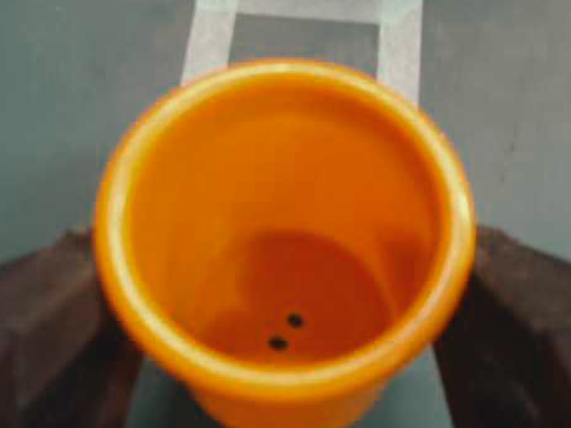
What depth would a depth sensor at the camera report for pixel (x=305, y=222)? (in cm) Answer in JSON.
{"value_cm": 15.5}
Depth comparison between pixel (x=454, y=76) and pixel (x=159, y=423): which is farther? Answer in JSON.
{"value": "pixel (x=454, y=76)"}
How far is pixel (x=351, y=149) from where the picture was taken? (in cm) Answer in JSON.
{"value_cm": 13.6}
